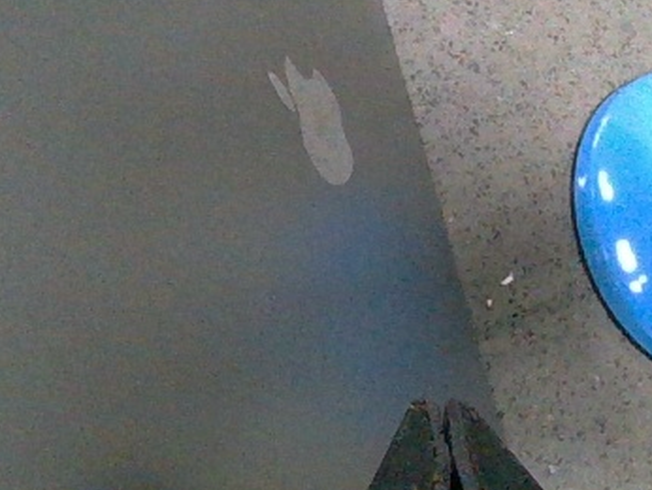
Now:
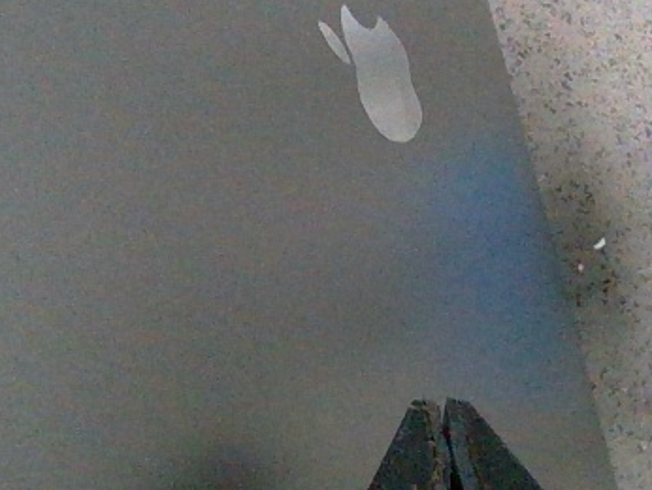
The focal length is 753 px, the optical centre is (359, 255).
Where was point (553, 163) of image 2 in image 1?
[462, 204]
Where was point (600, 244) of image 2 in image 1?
[507, 280]
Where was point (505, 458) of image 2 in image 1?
on the gripper
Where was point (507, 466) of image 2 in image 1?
on the gripper
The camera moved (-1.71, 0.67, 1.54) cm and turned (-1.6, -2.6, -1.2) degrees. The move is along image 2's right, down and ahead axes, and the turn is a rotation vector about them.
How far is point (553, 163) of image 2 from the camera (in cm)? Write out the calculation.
Match in image 1: (462, 204)
Lens distortion: small
Corrected for the turn = (462, 204) rotated by (1.6, 2.6, 1.2) degrees = (499, 185)
Parallax in x = 499 − 553 = -54 px
Pixels from centre = 499 − 359 = 140 px
Depth = (focal length × move right − pixels from centre × move ahead) / parallax = (753 × (-1.71) − 140 × 1.54) / (-54) = (-1287.63 − 215.6) / (-54) = -1503.23 / (-54) = 27.8 cm
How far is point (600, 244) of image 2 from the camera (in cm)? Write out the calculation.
Match in image 1: (507, 280)
Lens distortion: small
Corrected for the turn = (507, 280) rotated by (1.6, 2.6, 1.2) degrees = (542, 263)
Parallax in x = 542 − 600 = -58 px
Pixels from centre = 542 − 359 = 183 px
Depth = (focal length × move right − pixels from centre × move ahead) / parallax = (753 × (-1.71) − 183 × 1.54) / (-58) = (-1287.63 − 281.82) / (-58) = -1569.45 / (-58) = 27.1 cm
